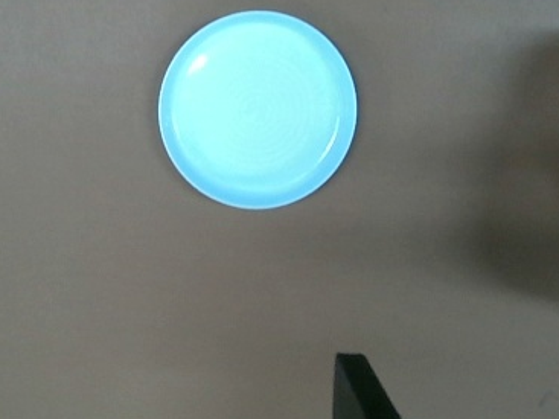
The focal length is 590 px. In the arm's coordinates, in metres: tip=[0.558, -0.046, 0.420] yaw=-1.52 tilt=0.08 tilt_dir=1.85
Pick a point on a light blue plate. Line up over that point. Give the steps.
Light blue plate: at (258, 104)
Going straight down, the gripper lands at: (220, 181)
Error right in the image ≈ 0.037 m
Error up in the image ≈ 0.074 m
Image right, in the arm's axes = (cos(yaw), sin(yaw)) = (cos(-1.52), sin(-1.52)) = (0.051, -0.999)
Image up, in the arm's axes = (-sin(yaw), cos(yaw)) = (0.999, 0.051)
Move = error right × image right + error up × image up = 0.037 × (0.051, -0.999) + 0.074 × (0.999, 0.051) = (0.076, -0.033) m
Goal = tip + move = (0.558, -0.046) + (0.076, -0.033) = (0.634, -0.079) m
Length of the move = √(0.076² + (-0.033)²) = 0.083 m
Lined up to begin with (within 0.02 m)? 0.083 ≥ 0.02, so no
